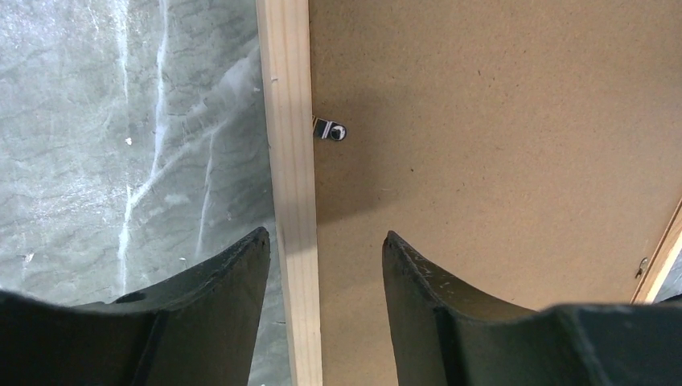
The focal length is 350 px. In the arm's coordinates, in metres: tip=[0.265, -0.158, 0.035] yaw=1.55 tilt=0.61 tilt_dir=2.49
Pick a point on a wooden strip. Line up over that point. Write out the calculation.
Wooden strip: at (282, 15)
Where the gripper would land: (315, 221)
Offset right in the image ≈ -0.012 m
Offset up in the image ≈ 0.086 m
Image right, in the arm's axes = (cos(yaw), sin(yaw)) = (cos(1.55), sin(1.55)) = (0.021, 1.000)
Image up, in the arm's axes = (-sin(yaw), cos(yaw)) = (-1.000, 0.021)
Move = offset right × image right + offset up × image up = -0.012 × (0.021, 1.000) + 0.086 × (-1.000, 0.021) = (-0.086, -0.010) m
Goal = tip + move = (0.265, -0.158) + (-0.086, -0.010) = (0.179, -0.168) m
Length of the move = √((-0.086)² + (-0.010)²) = 0.087 m
Already lined up (within 0.02 m)? 0.087 ≥ 0.02, so no
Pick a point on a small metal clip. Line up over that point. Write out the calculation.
Small metal clip: at (327, 129)
Where the gripper would land: (315, 221)
Offset right in the image ≈ 0.007 m
Offset up in the image ≈ 0.042 m
Image right, in the arm's axes = (cos(yaw), sin(yaw)) = (cos(1.55), sin(1.55)) = (0.021, 1.000)
Image up, in the arm's axes = (-sin(yaw), cos(yaw)) = (-1.000, 0.021)
Move = offset right × image right + offset up × image up = 0.007 × (0.021, 1.000) + 0.042 × (-1.000, 0.021) = (-0.042, 0.008) m
Goal = tip + move = (0.265, -0.158) + (-0.042, 0.008) = (0.223, -0.150) m
Length of the move = √((-0.042)² + 0.008²) = 0.043 m
Already lined up (within 0.02 m)? 0.043 ≥ 0.02, so no
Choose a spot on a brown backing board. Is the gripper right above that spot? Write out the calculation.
Brown backing board: at (505, 100)
Where the gripper would land: (315, 221)
Offset right in the image ≈ 0.101 m
Offset up in the image ≈ 0.051 m
Image right, in the arm's axes = (cos(yaw), sin(yaw)) = (cos(1.55), sin(1.55)) = (0.021, 1.000)
Image up, in the arm's axes = (-sin(yaw), cos(yaw)) = (-1.000, 0.021)
Move = offset right × image right + offset up × image up = 0.101 × (0.021, 1.000) + 0.051 × (-1.000, 0.021) = (-0.049, 0.102) m
Goal = tip + move = (0.265, -0.158) + (-0.049, 0.102) = (0.216, -0.056) m
Length of the move = √((-0.049)² + 0.102²) = 0.113 m
Lined up (within 0.02 m)? 0.113 ≥ 0.02, so no
